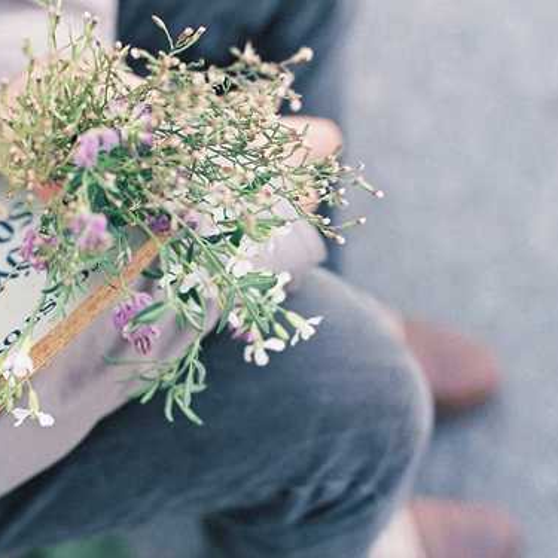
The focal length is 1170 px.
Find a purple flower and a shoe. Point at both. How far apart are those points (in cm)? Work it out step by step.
Purple flower: at (128, 326), depth ~ 57.1 cm
Shoe: at (453, 365), depth ~ 108.8 cm
Offset across the image ~ 27.0 cm
Depth offset = 108.8 - 57.1 = 51.7 cm
Straight-line distance = sqrt(offset across the image**2 + depth offset**2) = sqrt(27.0**2 + 51.7**2) = 58.3 cm
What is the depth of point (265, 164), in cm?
56.6
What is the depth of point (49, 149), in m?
0.550
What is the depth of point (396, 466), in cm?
79.2
